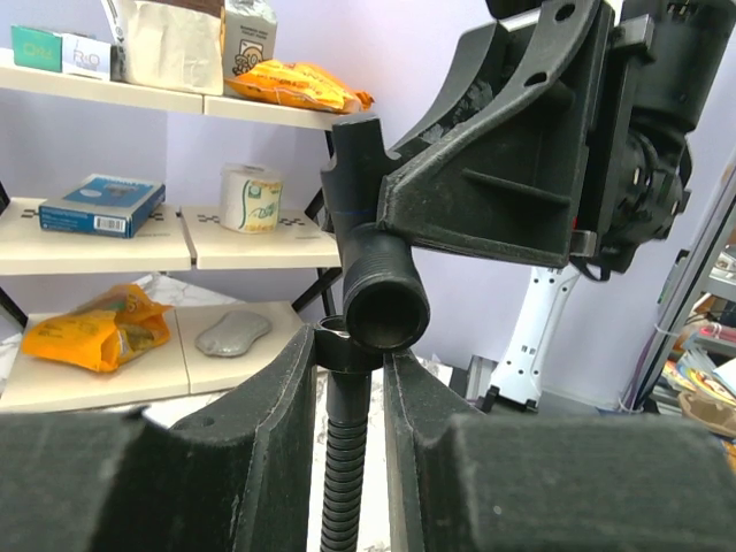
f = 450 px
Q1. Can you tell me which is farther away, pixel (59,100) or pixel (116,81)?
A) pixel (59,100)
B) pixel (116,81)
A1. A

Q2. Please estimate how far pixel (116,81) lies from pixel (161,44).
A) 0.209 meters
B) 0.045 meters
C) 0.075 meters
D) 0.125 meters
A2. C

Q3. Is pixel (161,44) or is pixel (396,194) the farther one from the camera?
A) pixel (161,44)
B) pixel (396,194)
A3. A

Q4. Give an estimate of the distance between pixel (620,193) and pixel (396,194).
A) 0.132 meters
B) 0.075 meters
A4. A

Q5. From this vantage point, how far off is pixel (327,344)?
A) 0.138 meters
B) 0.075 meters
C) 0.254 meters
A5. A

